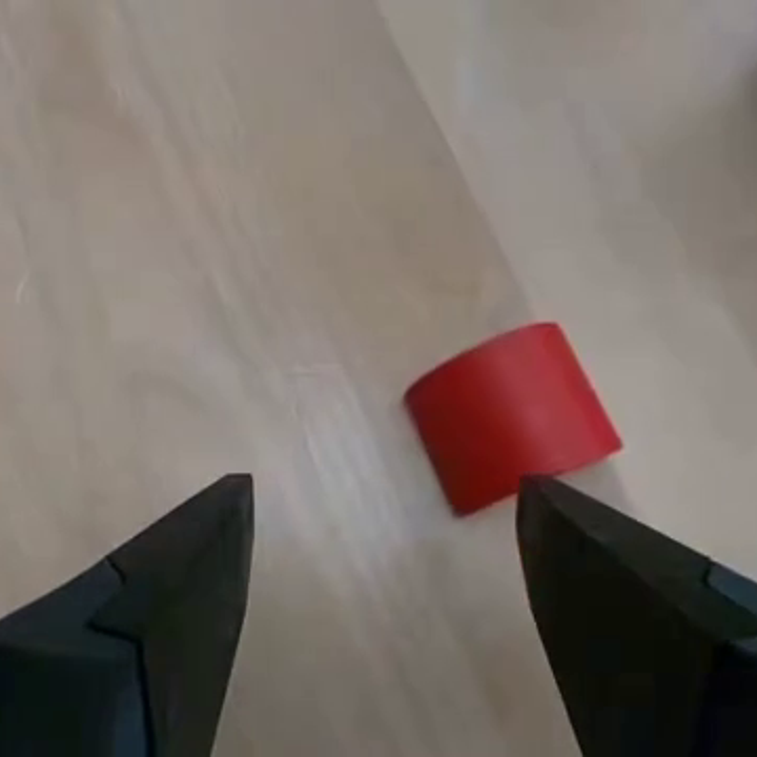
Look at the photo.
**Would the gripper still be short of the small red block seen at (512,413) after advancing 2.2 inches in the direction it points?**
No.

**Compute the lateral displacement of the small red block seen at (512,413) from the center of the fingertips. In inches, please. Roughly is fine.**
Right 1 inch.

